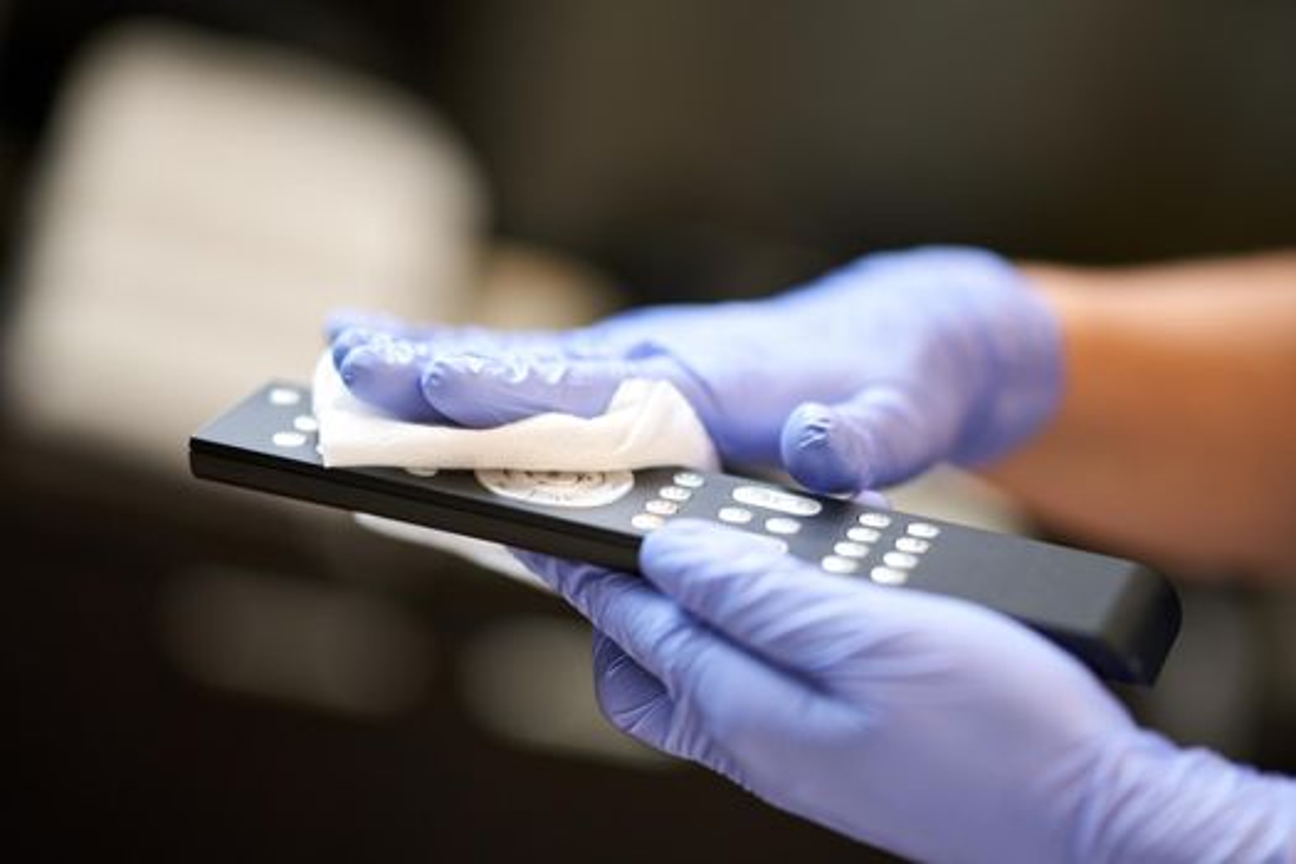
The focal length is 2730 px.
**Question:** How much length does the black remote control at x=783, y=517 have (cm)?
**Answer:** It's about 20.4 centimeters long.

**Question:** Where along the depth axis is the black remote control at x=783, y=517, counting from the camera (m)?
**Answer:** I'd say 0.569 meters.

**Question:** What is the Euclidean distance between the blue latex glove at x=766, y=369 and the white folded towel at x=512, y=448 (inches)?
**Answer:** Roughly 3.6 inches.

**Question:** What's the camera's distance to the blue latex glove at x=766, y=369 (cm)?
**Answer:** The camera is 63.6 centimeters from the blue latex glove at x=766, y=369.

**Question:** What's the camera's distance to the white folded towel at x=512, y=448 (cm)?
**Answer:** Roughly 56.6 centimeters from the viewpoint.

